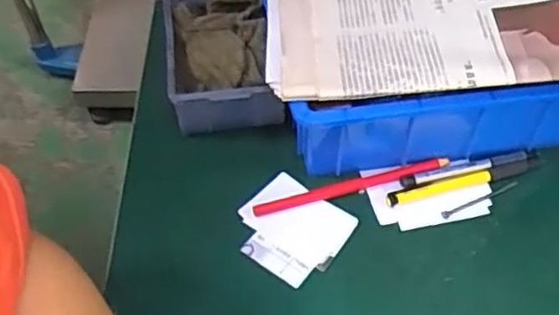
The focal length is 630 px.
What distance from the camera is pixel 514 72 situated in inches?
16.89

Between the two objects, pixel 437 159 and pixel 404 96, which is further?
pixel 437 159

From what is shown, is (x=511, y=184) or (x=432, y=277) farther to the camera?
(x=511, y=184)

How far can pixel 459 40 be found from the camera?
1.503ft

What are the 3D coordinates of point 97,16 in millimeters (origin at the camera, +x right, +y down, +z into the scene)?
(-484, -376, 1731)

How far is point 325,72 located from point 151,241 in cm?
18.9

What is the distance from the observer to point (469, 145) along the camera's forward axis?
0.501 meters

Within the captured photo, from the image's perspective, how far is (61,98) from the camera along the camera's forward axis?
5.395ft

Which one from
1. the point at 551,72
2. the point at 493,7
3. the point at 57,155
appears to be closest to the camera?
the point at 551,72

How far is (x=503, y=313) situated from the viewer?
17.30 inches

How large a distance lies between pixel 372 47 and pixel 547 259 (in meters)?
0.210

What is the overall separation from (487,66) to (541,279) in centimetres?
16.5

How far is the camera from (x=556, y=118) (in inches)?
19.08

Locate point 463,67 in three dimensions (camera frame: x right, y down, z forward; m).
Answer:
(0.129, -0.063, 0.435)

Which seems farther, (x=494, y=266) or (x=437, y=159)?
(x=437, y=159)

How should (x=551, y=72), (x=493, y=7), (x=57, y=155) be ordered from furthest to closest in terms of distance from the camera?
1. (x=57, y=155)
2. (x=493, y=7)
3. (x=551, y=72)

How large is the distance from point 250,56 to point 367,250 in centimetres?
19.5

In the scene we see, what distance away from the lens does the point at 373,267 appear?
0.464 metres

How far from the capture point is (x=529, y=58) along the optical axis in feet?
1.433

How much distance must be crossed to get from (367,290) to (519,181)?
162 millimetres

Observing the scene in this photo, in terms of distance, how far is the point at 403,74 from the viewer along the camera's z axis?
0.439 metres

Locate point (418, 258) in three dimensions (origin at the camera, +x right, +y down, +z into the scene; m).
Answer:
(0.106, 0.076, 0.468)

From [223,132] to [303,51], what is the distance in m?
0.117
